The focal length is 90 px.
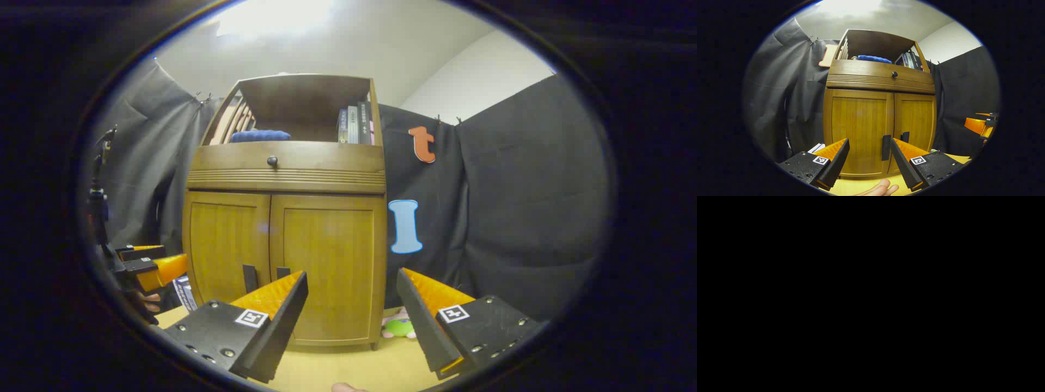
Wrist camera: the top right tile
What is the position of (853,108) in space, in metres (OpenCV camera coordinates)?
(-0.058, 0.036, 0.304)

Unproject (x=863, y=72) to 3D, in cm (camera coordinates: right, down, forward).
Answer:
(-2.5, -12.2, 32.7)

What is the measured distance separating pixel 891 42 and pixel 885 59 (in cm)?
33.7

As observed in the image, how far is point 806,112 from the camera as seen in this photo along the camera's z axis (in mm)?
544

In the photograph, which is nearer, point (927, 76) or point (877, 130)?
point (877, 130)

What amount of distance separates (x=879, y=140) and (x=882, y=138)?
0.050ft

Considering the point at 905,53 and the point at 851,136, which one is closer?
the point at 851,136

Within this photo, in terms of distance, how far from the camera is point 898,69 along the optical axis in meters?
0.355

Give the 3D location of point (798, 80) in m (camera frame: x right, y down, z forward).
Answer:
(-0.565, -0.168, 0.495)

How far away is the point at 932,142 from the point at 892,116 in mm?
326

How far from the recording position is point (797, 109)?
0.480 metres

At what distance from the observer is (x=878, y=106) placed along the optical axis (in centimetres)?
31.8

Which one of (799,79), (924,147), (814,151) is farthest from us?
(799,79)

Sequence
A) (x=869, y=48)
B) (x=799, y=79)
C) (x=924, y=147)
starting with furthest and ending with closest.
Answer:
(x=869, y=48) → (x=799, y=79) → (x=924, y=147)

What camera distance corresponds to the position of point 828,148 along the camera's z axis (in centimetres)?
9.7

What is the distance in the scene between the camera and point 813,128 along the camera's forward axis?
56.3 centimetres

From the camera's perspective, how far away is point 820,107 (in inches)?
24.03

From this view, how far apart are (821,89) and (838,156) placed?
664mm

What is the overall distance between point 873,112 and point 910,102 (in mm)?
170

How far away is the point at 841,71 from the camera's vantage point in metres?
0.313

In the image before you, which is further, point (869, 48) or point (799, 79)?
point (869, 48)

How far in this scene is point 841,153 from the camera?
94mm

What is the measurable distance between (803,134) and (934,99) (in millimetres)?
937
